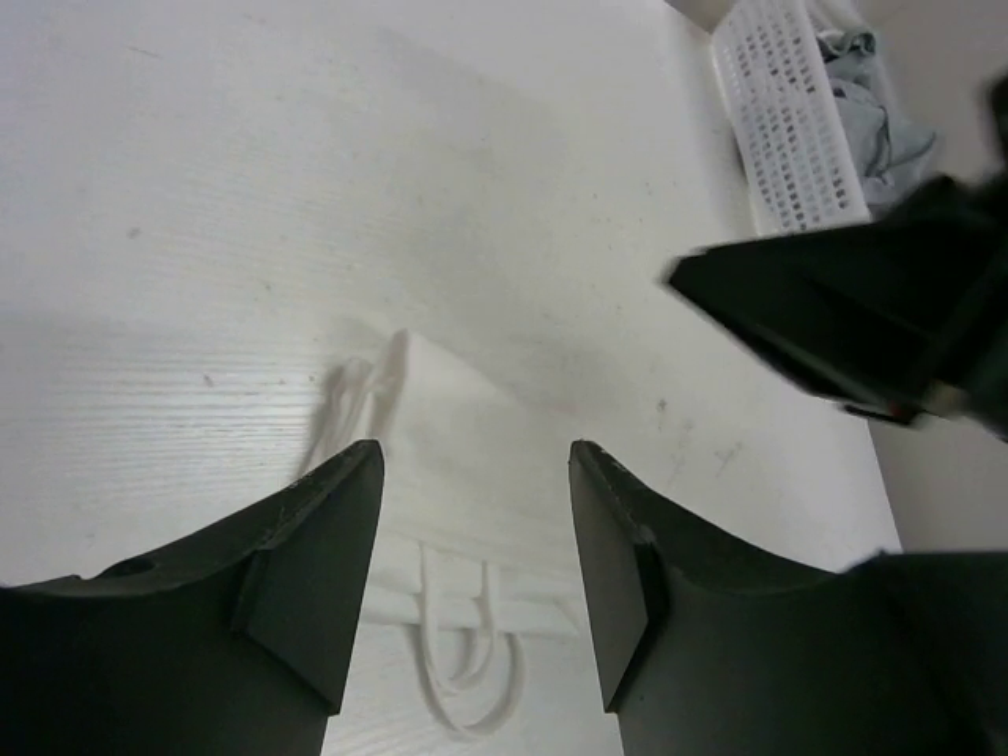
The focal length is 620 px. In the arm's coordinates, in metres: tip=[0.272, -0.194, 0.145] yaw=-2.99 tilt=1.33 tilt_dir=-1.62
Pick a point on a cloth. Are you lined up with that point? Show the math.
Cloth: pixel (474, 555)
Going straight down, the gripper lands at: (272, 523)
Error right in the picture ≈ 0.102 m
Error up in the picture ≈ -0.006 m
Picture right, in the arm's axes = (cos(yaw), sin(yaw)) = (cos(-2.99), sin(-2.99)) = (-0.989, -0.151)
Picture up, in the arm's axes = (-sin(yaw), cos(yaw)) = (0.151, -0.989)
Move = error right × picture right + error up × picture up = 0.102 × (-0.989, -0.151) + (-0.006) × (0.151, -0.989) = (-0.102, -0.009) m
Goal = tip + move = (0.272, -0.194) + (-0.102, -0.009) = (0.170, -0.203) m
Distance to move = √((-0.102)² + (-0.009)²) = 0.102 m
Lined up (within 0.02 m)? 0.102 ≥ 0.02, so no
